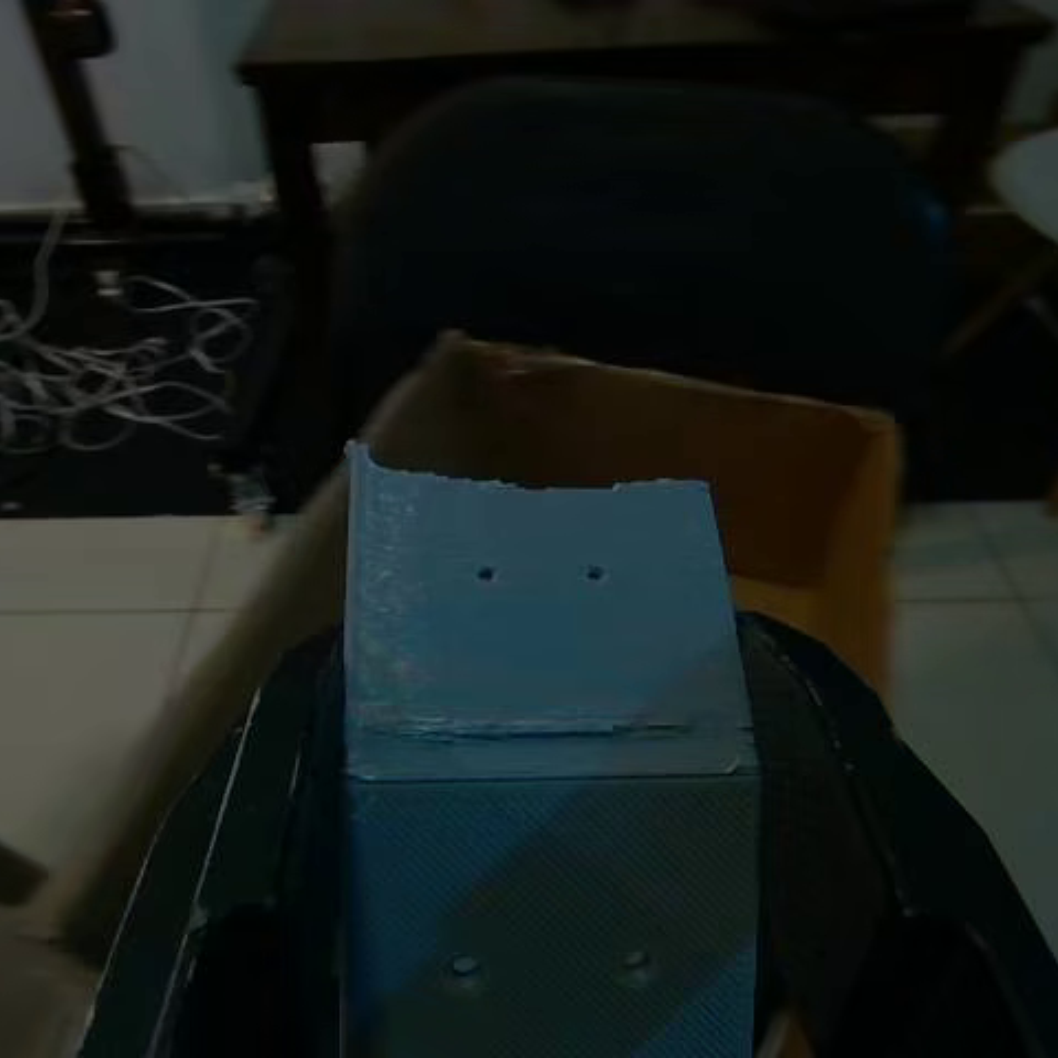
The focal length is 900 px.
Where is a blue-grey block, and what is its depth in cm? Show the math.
Pixel: (552, 781)
Endpoints: (349, 752), (752, 752)
Apparent size = 752 - 349 = 403 px
True size ≈ 3.8 cm
Depth = focal length × true size / apparent size = 900 × 3.8 / 403 = 8.5 cm
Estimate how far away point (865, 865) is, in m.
0.070
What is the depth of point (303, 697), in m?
0.082
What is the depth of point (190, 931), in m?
0.063
